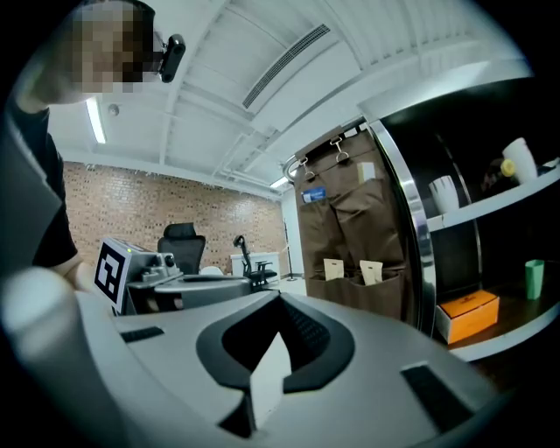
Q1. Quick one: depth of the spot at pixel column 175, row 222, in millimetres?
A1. Somewhere near 2156 mm.

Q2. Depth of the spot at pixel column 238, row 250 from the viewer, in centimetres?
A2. Approximately 294.2 cm.

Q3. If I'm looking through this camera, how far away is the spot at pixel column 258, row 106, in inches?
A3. The depth is 54.7 in.

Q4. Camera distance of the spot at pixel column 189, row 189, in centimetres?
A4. Approximately 244.3 cm.

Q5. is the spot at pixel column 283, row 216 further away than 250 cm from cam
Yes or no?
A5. yes

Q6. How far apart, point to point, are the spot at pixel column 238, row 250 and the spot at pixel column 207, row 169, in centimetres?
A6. Just about 201.4 cm.

